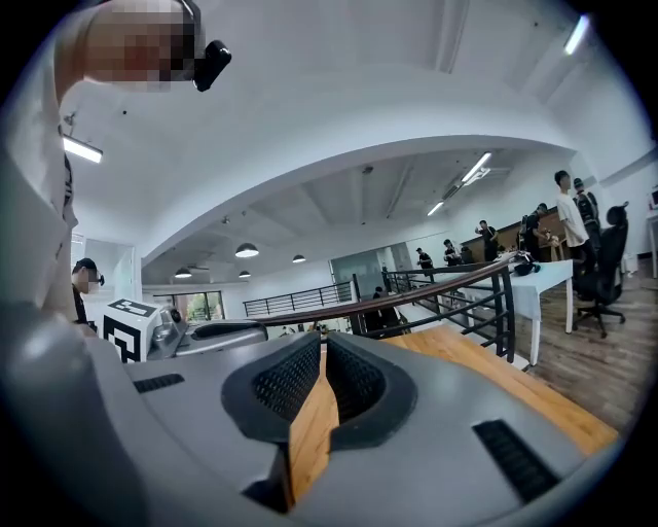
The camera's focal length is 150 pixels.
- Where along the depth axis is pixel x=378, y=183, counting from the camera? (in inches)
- About 158.7 inches.
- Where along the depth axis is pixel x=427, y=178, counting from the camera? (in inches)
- About 149.4 inches.
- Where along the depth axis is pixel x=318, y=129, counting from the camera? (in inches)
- About 47.2 inches.
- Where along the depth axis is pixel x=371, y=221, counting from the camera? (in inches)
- About 258.0 inches.
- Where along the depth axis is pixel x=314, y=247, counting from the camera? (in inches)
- About 270.5 inches.
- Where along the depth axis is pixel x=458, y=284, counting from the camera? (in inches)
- About 35.6 inches.
